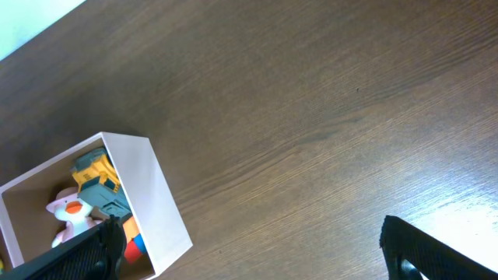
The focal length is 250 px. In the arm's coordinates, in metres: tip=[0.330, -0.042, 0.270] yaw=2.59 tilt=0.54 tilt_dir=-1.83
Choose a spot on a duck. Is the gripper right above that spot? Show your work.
Duck: at (70, 209)
Spot straight below the gripper: (280, 180)
Error right in the picture: about -0.308 m
Error up in the picture: about -0.046 m
Picture right, in the arm's axes = (cos(yaw), sin(yaw)) = (cos(2.59), sin(2.59)) = (-0.852, 0.524)
Picture up, in the arm's axes = (-sin(yaw), cos(yaw)) = (-0.524, -0.852)
Move = error right * picture right + error up * picture up = -0.308 * (-0.852, 0.524) + (-0.046) * (-0.524, -0.852) = (0.287, -0.122) m
Goal = tip + move = (0.330, -0.042) + (0.287, -0.122) = (0.617, -0.164) m
Length of the move = sqrt(0.287^2 + (-0.122)^2) = 0.312 m
Lined up (within 0.02 m)? 0.312 >= 0.02, so no
